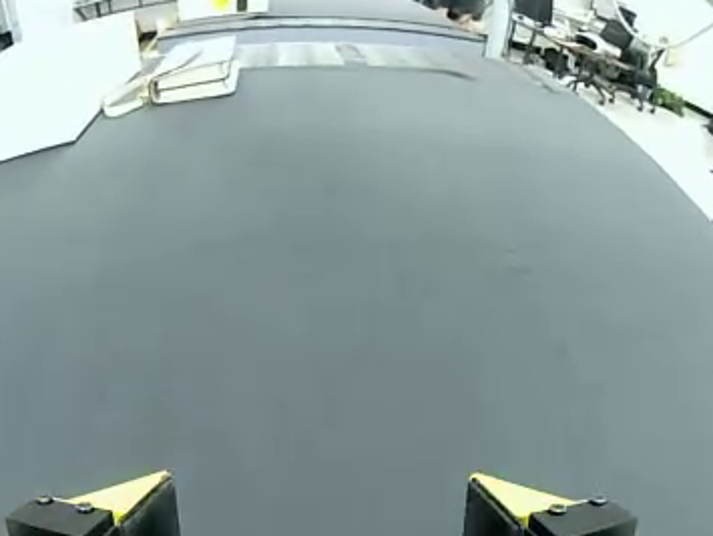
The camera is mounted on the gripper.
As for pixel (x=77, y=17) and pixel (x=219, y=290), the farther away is pixel (x=77, y=17).
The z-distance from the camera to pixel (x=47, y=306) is 11.7 inches.
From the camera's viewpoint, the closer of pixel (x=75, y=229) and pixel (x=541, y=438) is pixel (x=541, y=438).
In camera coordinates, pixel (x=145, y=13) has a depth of 159.7 inches.
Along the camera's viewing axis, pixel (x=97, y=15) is 151.5 inches out.
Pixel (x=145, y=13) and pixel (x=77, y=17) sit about 33.9 inches from each other.
